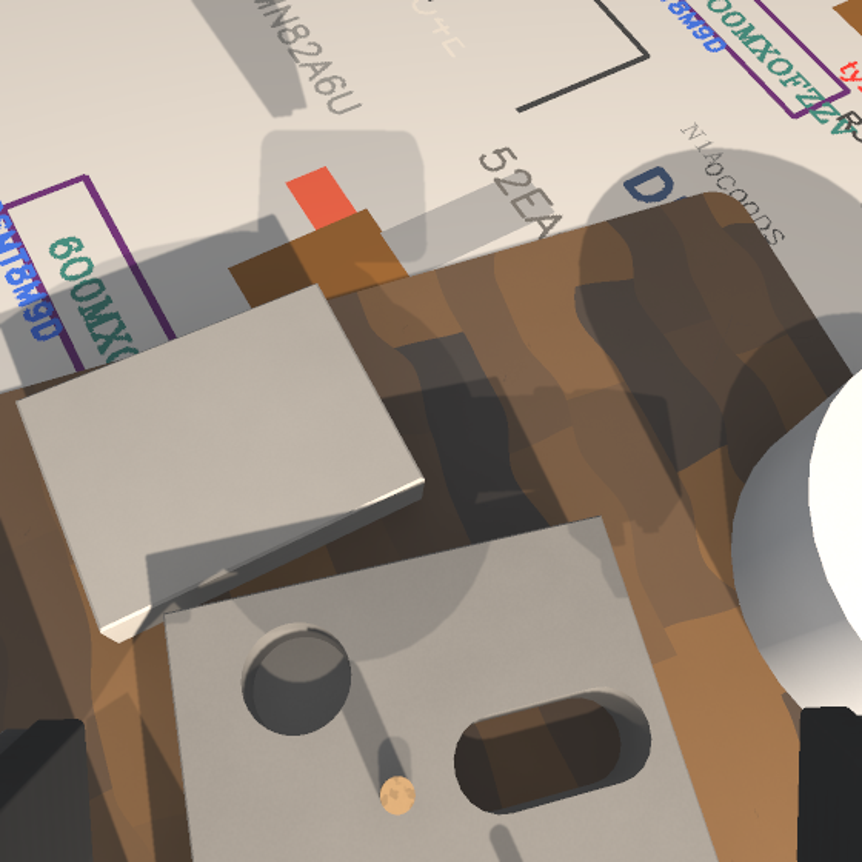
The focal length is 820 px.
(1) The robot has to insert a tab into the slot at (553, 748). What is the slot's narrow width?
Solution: Around 0.022 meters
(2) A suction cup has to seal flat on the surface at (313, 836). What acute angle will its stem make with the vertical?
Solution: Around 0 deg
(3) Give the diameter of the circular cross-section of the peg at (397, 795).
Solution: Around 0.008 meters
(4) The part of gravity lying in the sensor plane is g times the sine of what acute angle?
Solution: Around 24 deg
